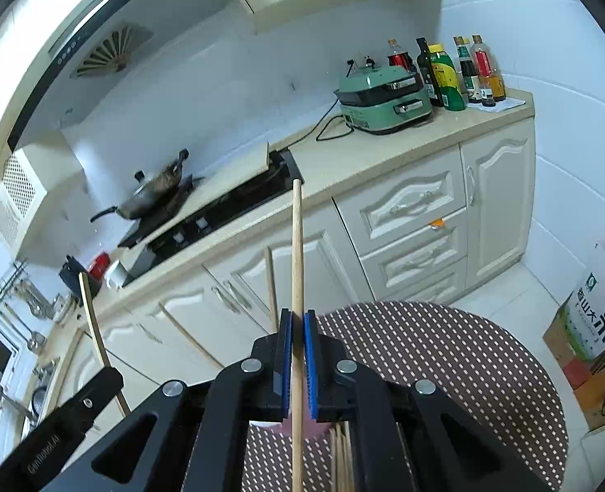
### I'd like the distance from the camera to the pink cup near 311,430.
Looks like 247 mm.

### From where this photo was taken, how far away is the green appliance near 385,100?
Somewhere near 601 mm.

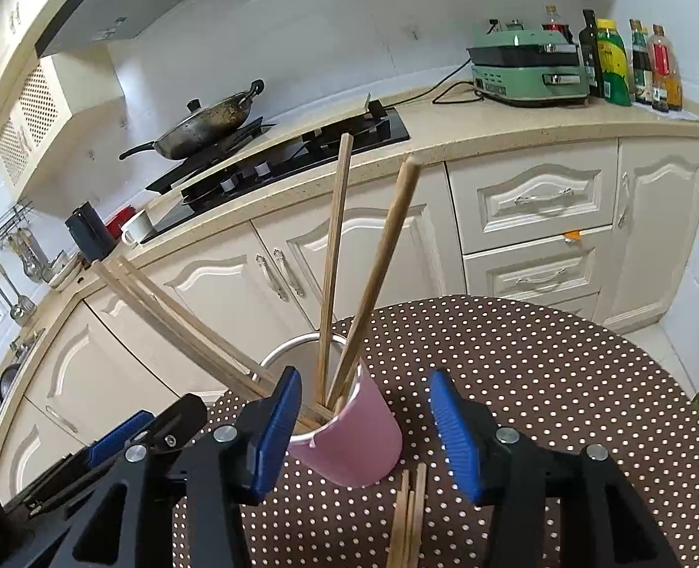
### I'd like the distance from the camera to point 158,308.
Looks like 168 mm.

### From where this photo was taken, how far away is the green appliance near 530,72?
Somewhere near 477 mm.

